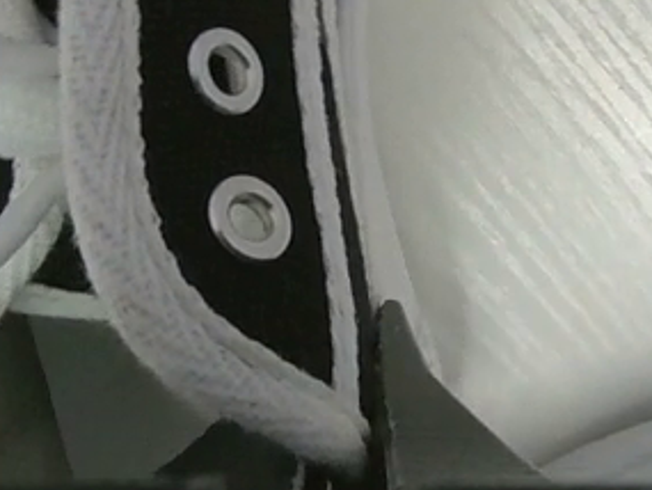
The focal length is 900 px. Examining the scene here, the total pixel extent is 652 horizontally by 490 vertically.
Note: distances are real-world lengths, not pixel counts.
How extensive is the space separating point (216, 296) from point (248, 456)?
24 millimetres

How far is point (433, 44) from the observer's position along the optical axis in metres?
0.177

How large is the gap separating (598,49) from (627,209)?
3.4 centimetres

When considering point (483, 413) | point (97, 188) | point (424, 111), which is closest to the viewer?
point (97, 188)

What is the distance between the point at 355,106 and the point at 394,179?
0.066ft

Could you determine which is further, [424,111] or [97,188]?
[424,111]

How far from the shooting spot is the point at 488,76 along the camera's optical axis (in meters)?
0.178

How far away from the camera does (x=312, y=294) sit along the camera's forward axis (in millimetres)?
112

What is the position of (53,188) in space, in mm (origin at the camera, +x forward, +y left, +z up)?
(108, 33, 7)

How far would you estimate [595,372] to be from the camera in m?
0.198

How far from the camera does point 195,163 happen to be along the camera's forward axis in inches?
4.20

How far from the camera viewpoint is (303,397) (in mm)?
101

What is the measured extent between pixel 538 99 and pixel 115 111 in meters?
0.103

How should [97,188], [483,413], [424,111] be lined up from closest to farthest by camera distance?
[97,188] → [424,111] → [483,413]

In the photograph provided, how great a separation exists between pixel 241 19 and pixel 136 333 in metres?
0.043

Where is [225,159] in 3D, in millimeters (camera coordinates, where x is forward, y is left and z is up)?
(109, 12, 11)

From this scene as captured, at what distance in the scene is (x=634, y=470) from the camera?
0.640ft

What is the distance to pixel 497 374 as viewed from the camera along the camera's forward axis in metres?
0.201

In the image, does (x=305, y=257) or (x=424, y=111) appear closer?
(x=305, y=257)

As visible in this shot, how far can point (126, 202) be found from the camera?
0.099m

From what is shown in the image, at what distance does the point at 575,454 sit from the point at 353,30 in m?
0.109

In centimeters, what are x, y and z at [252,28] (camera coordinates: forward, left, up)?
(11.5, 0.9, 2.8)
